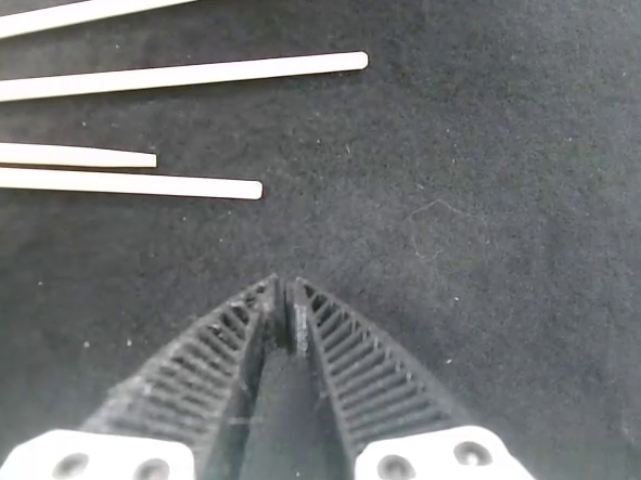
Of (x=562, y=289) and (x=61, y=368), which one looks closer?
(x=61, y=368)

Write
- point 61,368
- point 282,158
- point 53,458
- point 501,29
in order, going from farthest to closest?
point 501,29
point 282,158
point 61,368
point 53,458

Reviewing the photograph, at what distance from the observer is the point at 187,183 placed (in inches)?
6.27

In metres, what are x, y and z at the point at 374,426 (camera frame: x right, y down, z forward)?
(0.010, 0.033, 0.088)

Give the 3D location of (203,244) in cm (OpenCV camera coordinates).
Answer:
(-3.7, 0.1, 15.7)

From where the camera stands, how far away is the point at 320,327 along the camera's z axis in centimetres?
11.7

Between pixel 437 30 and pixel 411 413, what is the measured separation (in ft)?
0.501

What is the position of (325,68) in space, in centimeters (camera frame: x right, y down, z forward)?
(0.2, -6.2, 17.7)

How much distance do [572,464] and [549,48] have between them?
15.4cm

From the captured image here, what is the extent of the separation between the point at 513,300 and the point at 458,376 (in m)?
0.033

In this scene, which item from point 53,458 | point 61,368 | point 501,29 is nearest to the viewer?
point 53,458

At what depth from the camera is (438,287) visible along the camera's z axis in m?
0.168

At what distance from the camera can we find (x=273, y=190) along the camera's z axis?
0.164m

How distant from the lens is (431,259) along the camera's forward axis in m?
0.170

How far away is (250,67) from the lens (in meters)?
0.172

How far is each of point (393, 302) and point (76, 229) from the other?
10.2cm

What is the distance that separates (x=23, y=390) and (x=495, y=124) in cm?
17.8

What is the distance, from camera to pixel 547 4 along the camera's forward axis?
202 millimetres

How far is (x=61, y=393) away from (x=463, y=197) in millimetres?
142

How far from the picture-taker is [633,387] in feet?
0.567

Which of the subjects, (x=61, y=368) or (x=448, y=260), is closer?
(x=61, y=368)

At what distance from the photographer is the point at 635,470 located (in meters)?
0.167

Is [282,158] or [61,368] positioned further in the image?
[282,158]
